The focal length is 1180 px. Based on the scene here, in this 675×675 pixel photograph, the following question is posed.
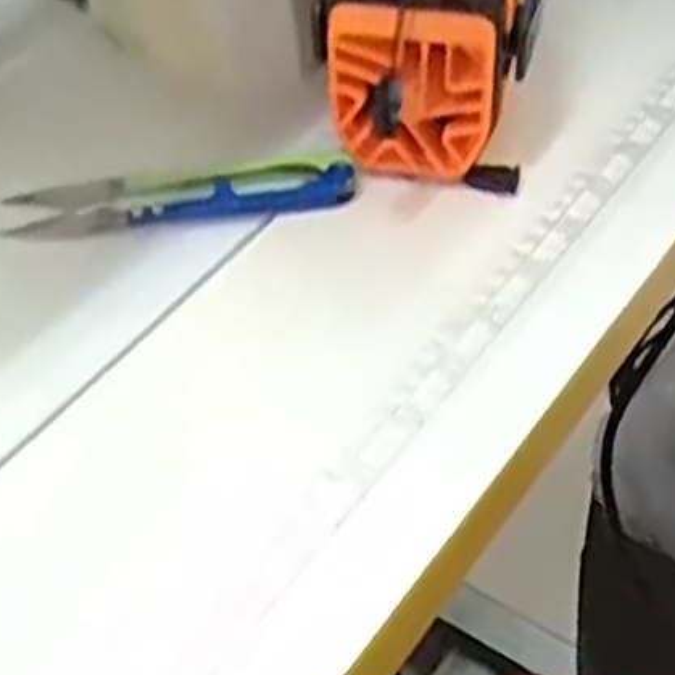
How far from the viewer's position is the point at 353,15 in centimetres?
38.1

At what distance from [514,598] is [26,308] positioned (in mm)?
758

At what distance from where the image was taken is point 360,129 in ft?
1.339

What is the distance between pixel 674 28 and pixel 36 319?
29.8cm

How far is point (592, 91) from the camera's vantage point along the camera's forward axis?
21.32 inches

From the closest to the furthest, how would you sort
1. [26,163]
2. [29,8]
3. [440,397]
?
[440,397] → [26,163] → [29,8]

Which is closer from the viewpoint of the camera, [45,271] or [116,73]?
[45,271]

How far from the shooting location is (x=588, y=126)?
1.789 ft

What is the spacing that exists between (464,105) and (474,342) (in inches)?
3.18

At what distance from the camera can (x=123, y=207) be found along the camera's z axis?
1.354 ft

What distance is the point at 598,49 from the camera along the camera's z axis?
0.540 m

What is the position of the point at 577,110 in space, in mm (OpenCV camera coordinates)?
(110, -103, 542)

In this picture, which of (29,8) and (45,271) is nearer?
(45,271)

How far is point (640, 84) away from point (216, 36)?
20.0 cm

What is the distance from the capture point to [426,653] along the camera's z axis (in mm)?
1069

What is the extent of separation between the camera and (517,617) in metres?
1.063

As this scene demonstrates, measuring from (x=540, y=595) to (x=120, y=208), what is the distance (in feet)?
2.369

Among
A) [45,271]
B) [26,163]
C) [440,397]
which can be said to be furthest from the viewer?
[26,163]

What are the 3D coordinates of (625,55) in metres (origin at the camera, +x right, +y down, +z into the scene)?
(0.128, -0.124, 0.527)

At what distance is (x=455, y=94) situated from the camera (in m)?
0.394

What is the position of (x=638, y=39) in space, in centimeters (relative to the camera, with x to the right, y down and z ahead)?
(13.2, -13.0, 52.1)

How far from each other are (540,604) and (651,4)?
65.6 centimetres
